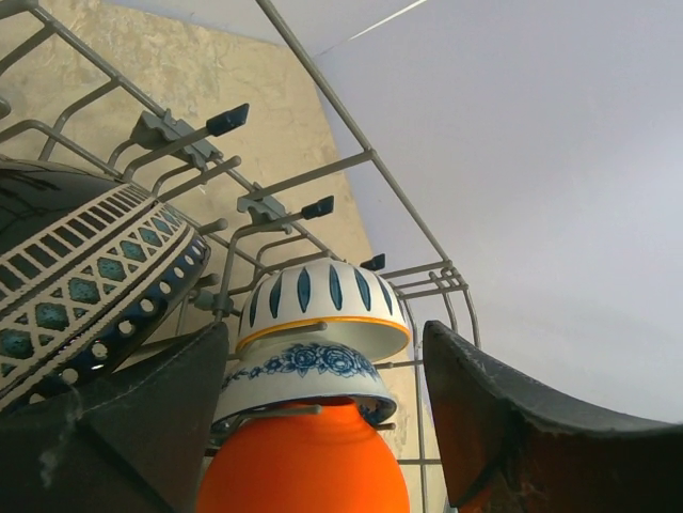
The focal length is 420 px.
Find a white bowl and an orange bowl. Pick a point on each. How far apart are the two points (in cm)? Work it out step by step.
White bowl: at (339, 294), depth ≈ 22.6 cm
Orange bowl: at (326, 462), depth ≈ 19.0 cm
Difference across the image ≈ 7.5 cm
Depth difference = 22.6 - 19.0 = 3.6 cm
Straight-line distance = √(difference across the image² + depth difference²) = √(7.5² + 3.6²) = 8.3 cm
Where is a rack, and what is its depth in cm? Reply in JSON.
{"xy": [162, 134], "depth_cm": 20.1}
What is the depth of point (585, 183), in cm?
52.1
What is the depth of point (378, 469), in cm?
20.5
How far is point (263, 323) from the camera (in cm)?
22.8
